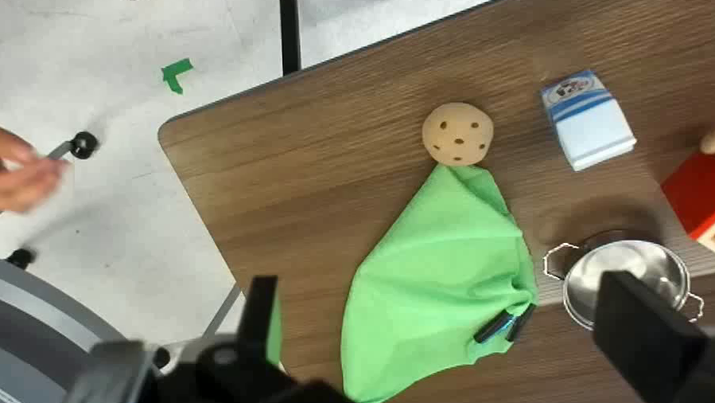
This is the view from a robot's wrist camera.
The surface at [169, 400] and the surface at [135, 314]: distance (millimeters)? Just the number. 1727
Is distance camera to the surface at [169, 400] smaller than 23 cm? Yes
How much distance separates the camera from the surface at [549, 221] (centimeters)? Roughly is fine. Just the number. 52
